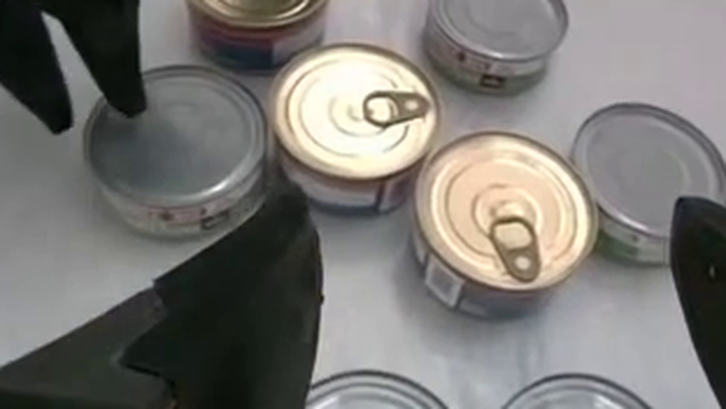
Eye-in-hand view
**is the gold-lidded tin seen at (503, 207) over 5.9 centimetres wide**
Yes.

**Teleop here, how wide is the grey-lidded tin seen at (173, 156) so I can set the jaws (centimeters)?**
About 8.2 centimetres.

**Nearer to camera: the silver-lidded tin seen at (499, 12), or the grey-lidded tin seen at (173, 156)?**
The grey-lidded tin.

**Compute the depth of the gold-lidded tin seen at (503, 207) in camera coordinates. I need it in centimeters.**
About 35.2 centimetres.

